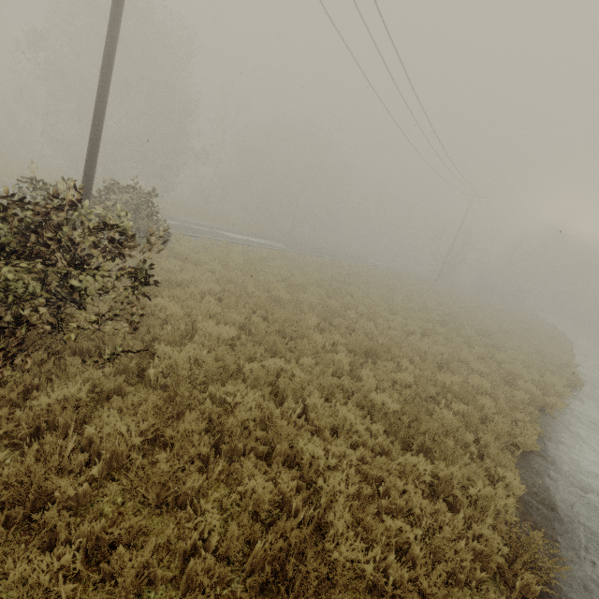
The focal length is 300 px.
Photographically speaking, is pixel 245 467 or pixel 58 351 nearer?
pixel 245 467

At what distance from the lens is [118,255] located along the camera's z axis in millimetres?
5125

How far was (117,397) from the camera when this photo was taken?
4.65m

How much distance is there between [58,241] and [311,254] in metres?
25.3

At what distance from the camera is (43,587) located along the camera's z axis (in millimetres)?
2400

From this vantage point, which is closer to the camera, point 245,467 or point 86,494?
point 86,494

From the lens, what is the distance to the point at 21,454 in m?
3.64

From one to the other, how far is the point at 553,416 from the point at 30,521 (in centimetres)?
1325

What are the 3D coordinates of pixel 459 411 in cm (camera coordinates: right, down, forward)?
(390, 273, 732)

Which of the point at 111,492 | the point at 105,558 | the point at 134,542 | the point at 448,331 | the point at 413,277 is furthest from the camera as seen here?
the point at 413,277

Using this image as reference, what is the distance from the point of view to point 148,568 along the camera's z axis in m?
2.91

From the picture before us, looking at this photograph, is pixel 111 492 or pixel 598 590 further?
pixel 598 590

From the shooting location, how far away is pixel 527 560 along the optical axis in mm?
4094

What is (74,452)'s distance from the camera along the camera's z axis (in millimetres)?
3865

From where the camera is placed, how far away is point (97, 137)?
8023mm

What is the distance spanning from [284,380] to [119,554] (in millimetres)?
3906

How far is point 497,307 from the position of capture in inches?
1281

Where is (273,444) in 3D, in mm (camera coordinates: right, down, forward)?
(-420, 2361, 4891)

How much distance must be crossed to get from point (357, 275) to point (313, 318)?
14.4 m

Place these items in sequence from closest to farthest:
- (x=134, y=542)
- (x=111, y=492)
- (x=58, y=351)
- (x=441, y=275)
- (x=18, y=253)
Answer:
(x=134, y=542), (x=111, y=492), (x=18, y=253), (x=58, y=351), (x=441, y=275)

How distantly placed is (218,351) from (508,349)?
1508 centimetres

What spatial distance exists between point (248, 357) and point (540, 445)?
7.93 m
